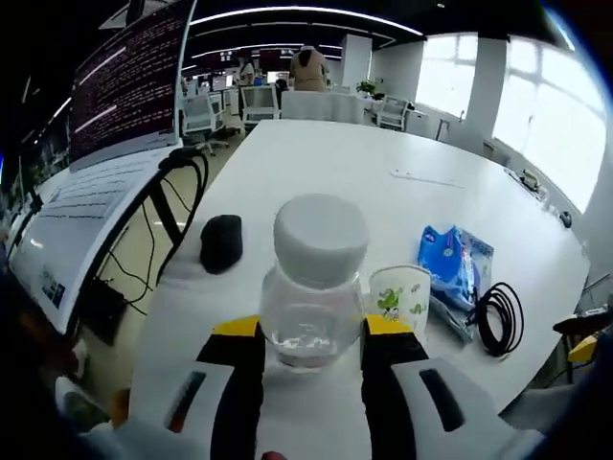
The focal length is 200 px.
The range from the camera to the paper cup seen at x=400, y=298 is 168mm.
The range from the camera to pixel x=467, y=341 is 172mm.
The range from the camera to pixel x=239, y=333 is 83mm.
